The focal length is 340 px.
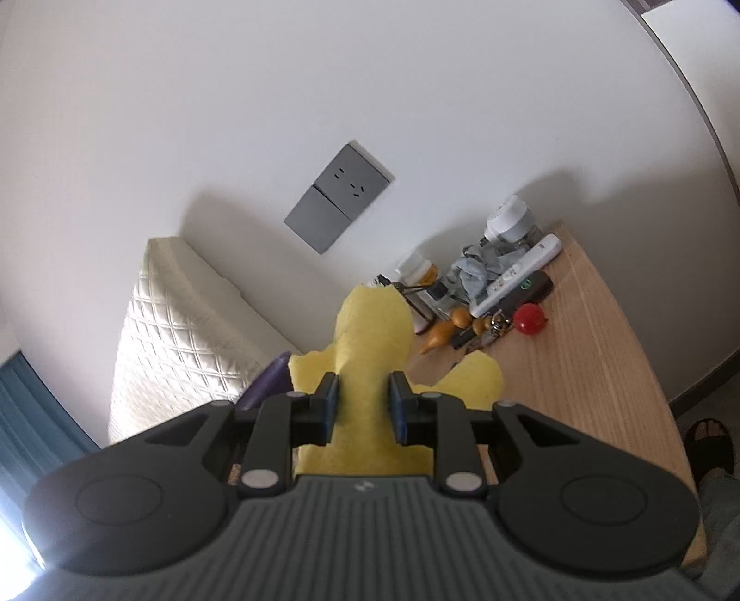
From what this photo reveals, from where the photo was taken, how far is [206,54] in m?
0.40

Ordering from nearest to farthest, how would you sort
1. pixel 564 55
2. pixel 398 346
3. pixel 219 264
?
1. pixel 398 346
2. pixel 564 55
3. pixel 219 264

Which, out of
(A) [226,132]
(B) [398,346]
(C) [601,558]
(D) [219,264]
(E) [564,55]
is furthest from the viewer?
(D) [219,264]

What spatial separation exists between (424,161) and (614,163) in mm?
263

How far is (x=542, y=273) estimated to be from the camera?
13.64 inches

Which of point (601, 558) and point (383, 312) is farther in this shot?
point (383, 312)

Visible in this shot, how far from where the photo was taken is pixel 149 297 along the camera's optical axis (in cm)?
59.2

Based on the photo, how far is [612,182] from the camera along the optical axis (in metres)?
0.36

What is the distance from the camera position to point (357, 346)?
0.465ft

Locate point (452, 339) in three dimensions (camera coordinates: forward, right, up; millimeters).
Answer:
(437, 102, -43)

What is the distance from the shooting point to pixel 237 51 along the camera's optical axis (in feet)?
1.28

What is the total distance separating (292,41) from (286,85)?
69mm

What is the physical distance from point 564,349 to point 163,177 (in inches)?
27.22

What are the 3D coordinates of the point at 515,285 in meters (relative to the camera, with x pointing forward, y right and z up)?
(0.383, 0.169, 0.025)

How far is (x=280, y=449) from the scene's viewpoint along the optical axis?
0.217 feet

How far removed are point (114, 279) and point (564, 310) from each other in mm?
964

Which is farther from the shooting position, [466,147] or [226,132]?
[226,132]

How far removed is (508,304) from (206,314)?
49.1 centimetres

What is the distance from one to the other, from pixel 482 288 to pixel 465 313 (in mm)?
38

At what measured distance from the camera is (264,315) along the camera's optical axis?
64.7cm

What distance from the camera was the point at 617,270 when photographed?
1.399 feet

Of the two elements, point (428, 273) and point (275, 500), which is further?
point (428, 273)

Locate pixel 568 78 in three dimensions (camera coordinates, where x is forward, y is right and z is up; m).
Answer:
(0.304, 0.239, 0.278)
